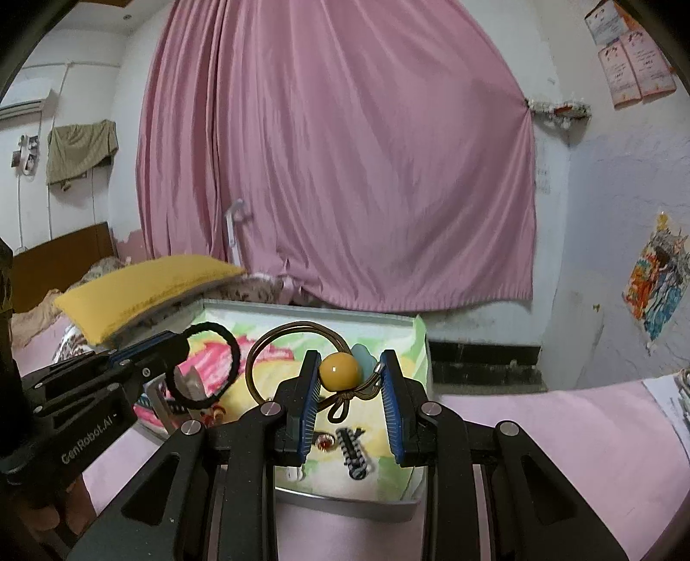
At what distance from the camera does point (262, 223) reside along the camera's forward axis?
1.350m

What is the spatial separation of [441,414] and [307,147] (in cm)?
131.4

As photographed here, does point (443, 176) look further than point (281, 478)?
Yes

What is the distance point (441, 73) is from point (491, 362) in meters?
1.522

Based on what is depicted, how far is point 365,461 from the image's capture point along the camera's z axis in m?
0.165

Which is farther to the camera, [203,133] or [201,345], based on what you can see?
[203,133]

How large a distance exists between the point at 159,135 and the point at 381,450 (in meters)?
2.031

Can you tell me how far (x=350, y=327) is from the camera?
35.2 centimetres

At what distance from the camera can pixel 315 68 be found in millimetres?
951

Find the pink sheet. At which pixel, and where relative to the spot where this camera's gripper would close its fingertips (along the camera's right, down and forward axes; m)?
(539, 414), offset (0.186, 0.084, 0.057)

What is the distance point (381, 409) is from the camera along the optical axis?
22.3cm

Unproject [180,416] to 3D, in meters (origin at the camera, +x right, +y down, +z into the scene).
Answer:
(-0.147, 0.111, 0.182)

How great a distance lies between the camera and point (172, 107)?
3.641ft

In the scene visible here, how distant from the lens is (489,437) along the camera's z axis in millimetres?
65

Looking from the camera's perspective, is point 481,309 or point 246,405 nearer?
point 246,405

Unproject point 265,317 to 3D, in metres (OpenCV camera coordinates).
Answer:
(-0.121, 0.040, 0.379)

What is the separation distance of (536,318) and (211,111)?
211.7 centimetres

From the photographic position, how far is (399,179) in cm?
109.4

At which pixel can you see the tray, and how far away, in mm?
(345, 503), 113 mm
